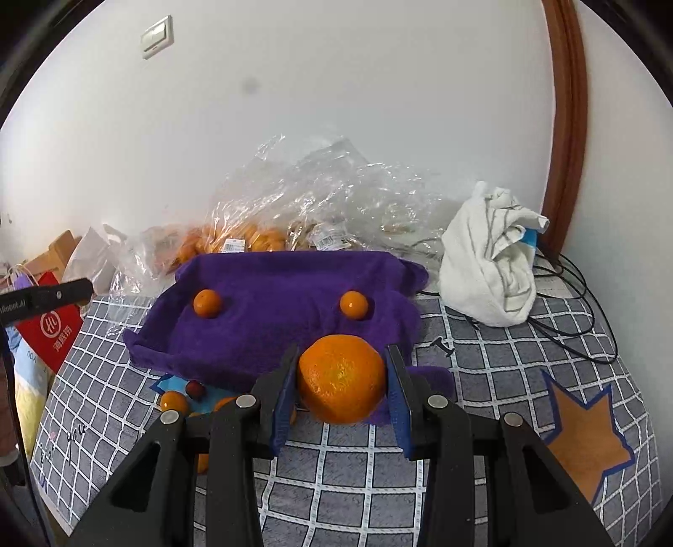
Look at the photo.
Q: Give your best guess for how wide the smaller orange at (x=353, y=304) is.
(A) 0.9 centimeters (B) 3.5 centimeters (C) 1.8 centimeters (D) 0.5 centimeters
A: (B) 3.5 centimeters
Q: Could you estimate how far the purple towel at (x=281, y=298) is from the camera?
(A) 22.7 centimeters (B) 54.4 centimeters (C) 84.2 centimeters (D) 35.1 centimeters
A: (D) 35.1 centimeters
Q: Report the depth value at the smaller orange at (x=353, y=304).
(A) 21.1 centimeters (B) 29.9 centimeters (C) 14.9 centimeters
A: (B) 29.9 centimeters
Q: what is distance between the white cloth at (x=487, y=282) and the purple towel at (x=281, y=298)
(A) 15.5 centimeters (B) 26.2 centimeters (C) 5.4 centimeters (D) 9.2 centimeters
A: (B) 26.2 centimeters
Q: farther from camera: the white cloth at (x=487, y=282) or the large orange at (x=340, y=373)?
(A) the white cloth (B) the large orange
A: (A) the white cloth
